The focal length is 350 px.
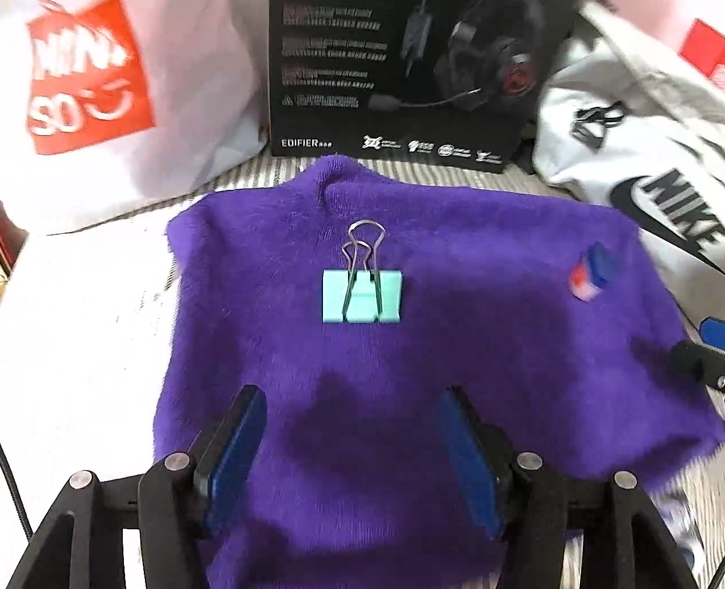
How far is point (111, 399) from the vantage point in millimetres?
149

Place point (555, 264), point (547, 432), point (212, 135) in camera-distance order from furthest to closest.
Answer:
point (555, 264), point (212, 135), point (547, 432)

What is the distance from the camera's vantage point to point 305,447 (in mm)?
149

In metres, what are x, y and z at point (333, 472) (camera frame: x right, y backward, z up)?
(-0.013, -0.144, -0.081)

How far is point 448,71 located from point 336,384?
0.725 ft

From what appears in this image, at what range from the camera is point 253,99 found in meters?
0.219

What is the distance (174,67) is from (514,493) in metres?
0.223

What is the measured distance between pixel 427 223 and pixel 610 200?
18.1 cm

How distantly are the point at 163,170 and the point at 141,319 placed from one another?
0.097m

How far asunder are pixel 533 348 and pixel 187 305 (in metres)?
0.193

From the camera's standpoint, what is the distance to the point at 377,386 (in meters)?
0.170

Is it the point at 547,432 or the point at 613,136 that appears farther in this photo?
the point at 613,136

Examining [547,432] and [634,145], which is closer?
[547,432]

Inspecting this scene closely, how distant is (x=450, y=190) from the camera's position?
21.1 cm

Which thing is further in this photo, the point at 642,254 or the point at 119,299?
the point at 642,254

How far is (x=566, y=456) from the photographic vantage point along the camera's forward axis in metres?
0.157

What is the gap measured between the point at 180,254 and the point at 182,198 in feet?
0.290

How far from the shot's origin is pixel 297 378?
0.166 metres

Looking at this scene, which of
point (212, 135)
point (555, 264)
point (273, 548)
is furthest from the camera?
point (555, 264)

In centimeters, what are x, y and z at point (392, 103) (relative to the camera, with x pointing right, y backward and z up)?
(2.3, -23.0, 14.2)

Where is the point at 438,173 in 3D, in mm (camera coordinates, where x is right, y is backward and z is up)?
(64, -279, 102)

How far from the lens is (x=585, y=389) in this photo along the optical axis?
0.592 ft

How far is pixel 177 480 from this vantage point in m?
0.064
